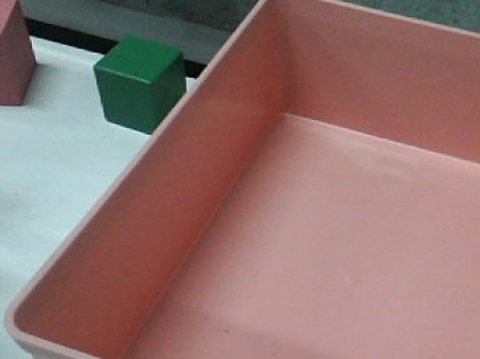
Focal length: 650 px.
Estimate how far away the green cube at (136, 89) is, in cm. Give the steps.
Physical size ≈ 6.7 cm
Edges: (125, 126), (151, 41)
Size in the image = √((151 − 125)² + (126 − 41)²) = 89 px
Depth = focal length × physical size / size in the image = 650 × 6.7 / 89 = 48.9 cm
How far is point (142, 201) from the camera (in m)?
0.356
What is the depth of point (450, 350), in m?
0.398
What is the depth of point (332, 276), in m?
0.429
